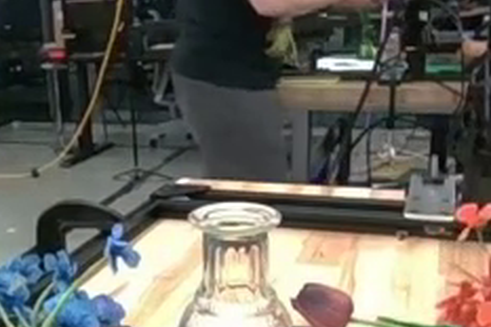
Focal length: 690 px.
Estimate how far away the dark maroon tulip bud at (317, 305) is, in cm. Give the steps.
Actual span: about 4.6 cm
Opposite edges: (292, 297), (350, 316)
Span in pixels = sqrt((350 - 292)^2 + (316 - 297)^2) = 61 px
Distance from the camera = focal length * actual span / span in pixels = 690 * 4.6 / 61 = 52.0 cm
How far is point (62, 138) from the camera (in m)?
5.382
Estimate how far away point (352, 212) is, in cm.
77.8
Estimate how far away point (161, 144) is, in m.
5.103
